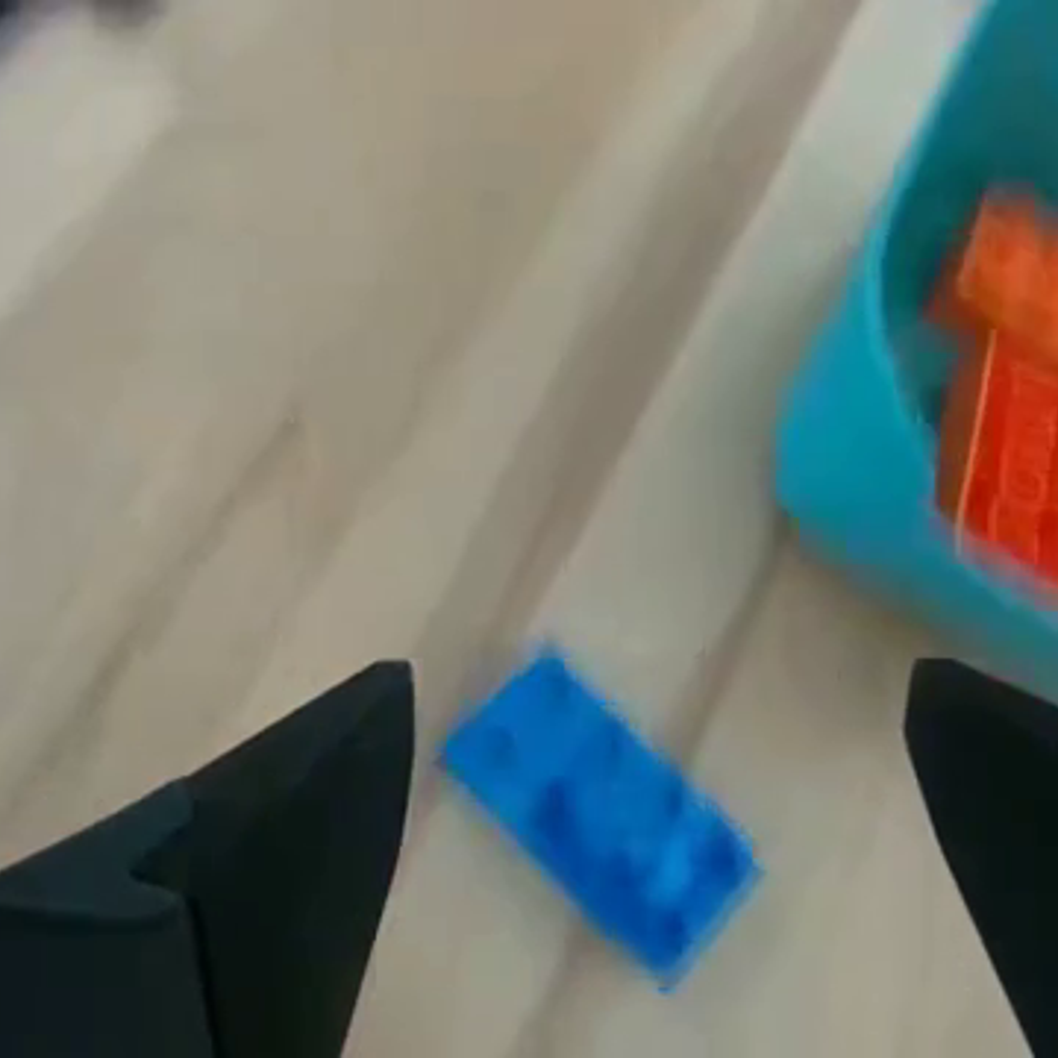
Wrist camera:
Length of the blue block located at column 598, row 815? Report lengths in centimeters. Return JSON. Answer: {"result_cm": 6}
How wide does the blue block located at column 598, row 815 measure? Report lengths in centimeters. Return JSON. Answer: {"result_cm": 3}
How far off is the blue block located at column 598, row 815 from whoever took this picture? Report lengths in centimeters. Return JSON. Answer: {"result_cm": 18}
